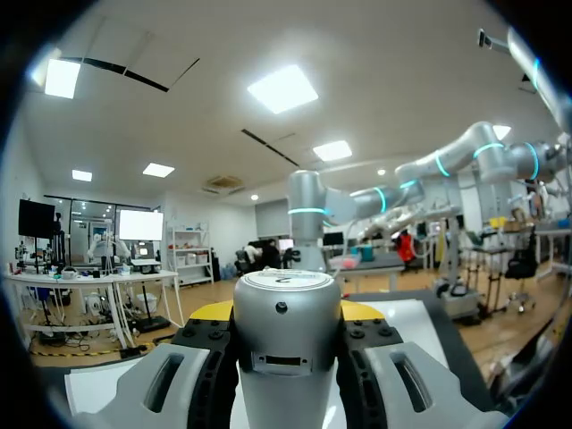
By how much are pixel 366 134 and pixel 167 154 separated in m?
3.403

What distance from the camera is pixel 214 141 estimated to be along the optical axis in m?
2.616

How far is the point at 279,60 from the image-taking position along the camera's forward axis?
1.322 metres

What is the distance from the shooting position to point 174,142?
2.369 meters

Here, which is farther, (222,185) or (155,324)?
(222,185)

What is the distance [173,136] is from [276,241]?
4.065 metres

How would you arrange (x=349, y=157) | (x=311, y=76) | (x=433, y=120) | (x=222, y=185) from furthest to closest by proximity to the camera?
(x=222, y=185), (x=349, y=157), (x=433, y=120), (x=311, y=76)

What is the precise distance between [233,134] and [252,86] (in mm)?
1079

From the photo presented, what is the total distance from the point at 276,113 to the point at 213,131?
96.6cm

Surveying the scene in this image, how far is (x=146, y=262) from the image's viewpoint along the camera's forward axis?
5.561 ft

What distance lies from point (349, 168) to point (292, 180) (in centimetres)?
381.7

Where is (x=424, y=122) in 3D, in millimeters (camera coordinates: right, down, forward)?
(2147, -1568, 2150)

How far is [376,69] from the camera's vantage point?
135.8 centimetres

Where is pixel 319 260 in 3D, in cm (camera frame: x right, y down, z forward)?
(7.7, 10.5, 49.3)

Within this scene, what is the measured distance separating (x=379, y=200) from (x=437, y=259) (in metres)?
4.075

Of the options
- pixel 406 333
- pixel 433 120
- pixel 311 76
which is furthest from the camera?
pixel 433 120

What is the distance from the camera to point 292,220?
20.16 inches

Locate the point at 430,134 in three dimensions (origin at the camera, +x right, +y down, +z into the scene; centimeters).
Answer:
(250.0, -154.8, 243.5)

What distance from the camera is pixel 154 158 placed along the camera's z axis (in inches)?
103.71

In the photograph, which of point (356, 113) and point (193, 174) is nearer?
point (356, 113)

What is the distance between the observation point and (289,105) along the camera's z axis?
191.6cm

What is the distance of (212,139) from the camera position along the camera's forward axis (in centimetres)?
254.7

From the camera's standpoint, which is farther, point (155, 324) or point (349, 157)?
point (349, 157)
